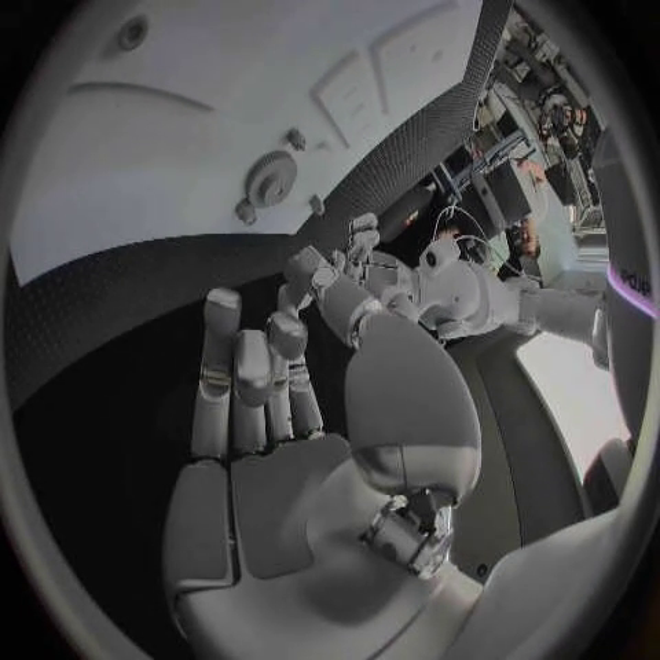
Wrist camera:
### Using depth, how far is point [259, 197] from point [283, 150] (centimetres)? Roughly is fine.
About 5 centimetres

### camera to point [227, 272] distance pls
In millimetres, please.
About 291 millimetres

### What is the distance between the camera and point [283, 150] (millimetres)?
About 153 millimetres

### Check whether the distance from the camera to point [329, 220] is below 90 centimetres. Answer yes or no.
Yes

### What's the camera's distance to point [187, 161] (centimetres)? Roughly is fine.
About 9 centimetres

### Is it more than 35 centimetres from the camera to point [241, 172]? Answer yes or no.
No

